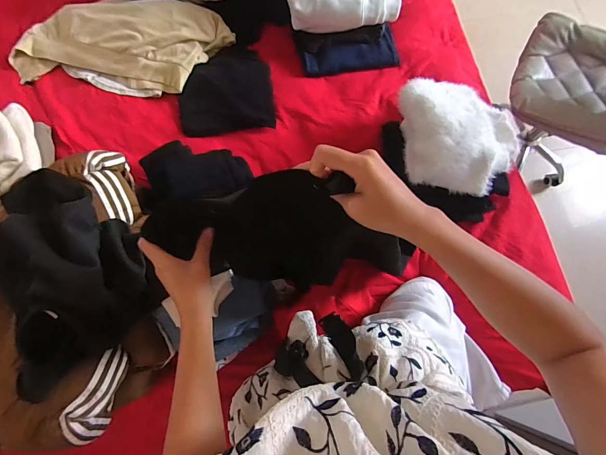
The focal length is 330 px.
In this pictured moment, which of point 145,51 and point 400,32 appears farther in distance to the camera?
point 400,32

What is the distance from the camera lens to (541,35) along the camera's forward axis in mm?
1207

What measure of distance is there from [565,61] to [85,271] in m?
1.54

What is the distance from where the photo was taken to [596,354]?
0.27m

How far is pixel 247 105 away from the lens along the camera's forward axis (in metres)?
0.91

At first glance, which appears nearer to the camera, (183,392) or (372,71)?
(183,392)

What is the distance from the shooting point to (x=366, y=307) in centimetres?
72.4

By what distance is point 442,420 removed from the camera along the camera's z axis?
0.23m

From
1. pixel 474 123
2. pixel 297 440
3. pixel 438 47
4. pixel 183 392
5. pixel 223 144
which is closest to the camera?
pixel 297 440

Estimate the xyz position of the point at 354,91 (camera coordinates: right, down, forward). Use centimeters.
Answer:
(15.0, -39.1, 97.1)

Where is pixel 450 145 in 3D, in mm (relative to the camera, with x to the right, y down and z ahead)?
(334, -185, 758)

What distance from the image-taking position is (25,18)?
98.5cm

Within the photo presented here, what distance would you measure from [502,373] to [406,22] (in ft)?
3.46

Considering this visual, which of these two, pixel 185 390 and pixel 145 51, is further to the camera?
pixel 145 51

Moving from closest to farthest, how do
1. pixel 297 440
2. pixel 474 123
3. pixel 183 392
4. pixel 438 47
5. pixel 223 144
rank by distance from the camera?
1. pixel 297 440
2. pixel 183 392
3. pixel 474 123
4. pixel 223 144
5. pixel 438 47

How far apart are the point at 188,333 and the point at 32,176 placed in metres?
0.42

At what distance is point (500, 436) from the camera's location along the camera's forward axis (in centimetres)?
20.4

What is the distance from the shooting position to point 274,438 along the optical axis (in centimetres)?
23.2

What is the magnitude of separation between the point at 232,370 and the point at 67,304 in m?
0.39

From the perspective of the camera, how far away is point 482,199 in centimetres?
83.8

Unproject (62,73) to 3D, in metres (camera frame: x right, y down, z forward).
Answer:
(-0.668, -0.425, 0.938)

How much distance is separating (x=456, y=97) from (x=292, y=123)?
16.77 inches

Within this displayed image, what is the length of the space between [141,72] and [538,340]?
1051 mm
